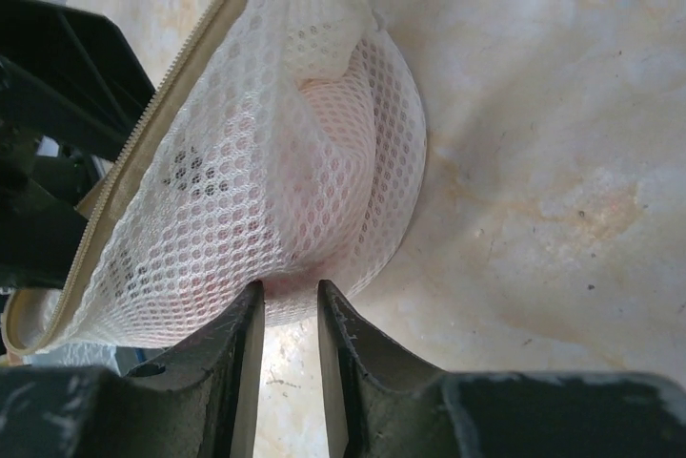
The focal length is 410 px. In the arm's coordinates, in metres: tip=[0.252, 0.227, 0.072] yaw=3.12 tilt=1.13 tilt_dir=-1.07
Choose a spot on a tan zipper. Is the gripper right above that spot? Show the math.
Tan zipper: at (101, 218)
Where the gripper would land: (298, 288)
Offset right in the picture ~ -0.007 m
Offset up in the picture ~ 0.023 m
Picture right, in the arm's axes = (cos(yaw), sin(yaw)) = (cos(3.12), sin(3.12)) = (-1.000, 0.022)
Picture up, in the arm's axes = (-sin(yaw), cos(yaw)) = (-0.022, -1.000)
Move = offset right * picture right + offset up * picture up = -0.007 * (-1.000, 0.022) + 0.023 * (-0.022, -1.000) = (0.006, -0.023) m
Goal = tip + move = (0.252, 0.227) + (0.006, -0.023) = (0.258, 0.204) m
Distance to move = sqrt(0.006**2 + (-0.023)**2) = 0.024 m
Lined up (within 0.02 m)? 0.024 >= 0.02, so no
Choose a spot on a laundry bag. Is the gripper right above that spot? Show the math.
Laundry bag: at (261, 186)
Where the gripper would land: (298, 288)
Offset right in the picture ~ 0.017 m (as if seen from straight overhead; perspective puts the point's pixel left of the landing spot)
Offset up in the picture ~ 0.032 m
Picture right, in the arm's axes = (cos(yaw), sin(yaw)) = (cos(3.12), sin(3.12)) = (-1.000, 0.022)
Picture up, in the arm's axes = (-sin(yaw), cos(yaw)) = (-0.022, -1.000)
Move = offset right * picture right + offset up * picture up = 0.017 * (-1.000, 0.022) + 0.032 * (-0.022, -1.000) = (-0.018, -0.032) m
Goal = tip + move = (0.252, 0.227) + (-0.018, -0.032) = (0.234, 0.195) m
Distance to move = sqrt((-0.018)**2 + (-0.032)**2) = 0.037 m
Lined up (within 0.02 m)? 0.037 >= 0.02, so no
